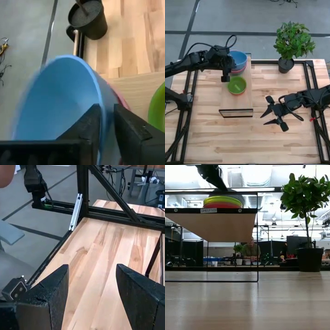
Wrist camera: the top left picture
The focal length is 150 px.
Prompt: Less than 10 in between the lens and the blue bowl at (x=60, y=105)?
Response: yes

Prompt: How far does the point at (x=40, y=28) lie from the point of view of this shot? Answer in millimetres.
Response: The point at (x=40, y=28) sits about 2267 mm away.

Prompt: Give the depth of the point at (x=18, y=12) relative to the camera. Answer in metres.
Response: Somewhere near 2.768 m.

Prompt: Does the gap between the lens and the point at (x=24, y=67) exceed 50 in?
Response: yes

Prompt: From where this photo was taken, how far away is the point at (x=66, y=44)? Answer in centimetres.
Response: 186.9 cm from the camera.

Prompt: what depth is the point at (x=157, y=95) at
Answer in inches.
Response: It's about 7.0 in away.

